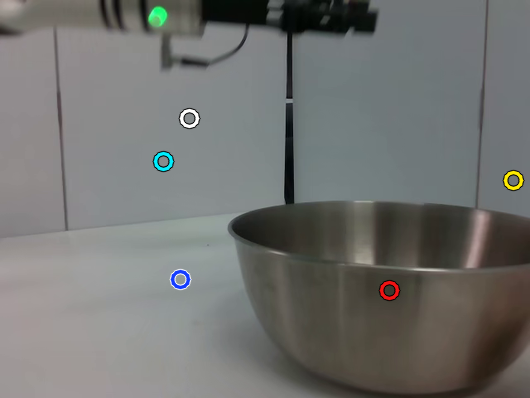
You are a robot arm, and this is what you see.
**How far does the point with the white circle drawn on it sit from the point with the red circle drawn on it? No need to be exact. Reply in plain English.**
The real-world distance between the point with the red circle drawn on it and the point with the white circle drawn on it is approximately 67 cm.

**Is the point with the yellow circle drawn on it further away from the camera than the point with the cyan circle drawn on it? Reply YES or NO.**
NO

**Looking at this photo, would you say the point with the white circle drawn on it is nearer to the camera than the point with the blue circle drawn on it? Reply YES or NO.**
NO

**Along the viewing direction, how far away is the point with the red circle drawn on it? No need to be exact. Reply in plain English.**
In camera coordinates, the point with the red circle drawn on it has a depth of 25 cm.

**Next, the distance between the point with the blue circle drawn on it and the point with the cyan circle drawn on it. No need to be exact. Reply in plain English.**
From the point with the blue circle drawn on it to the point with the cyan circle drawn on it it is 35 cm.

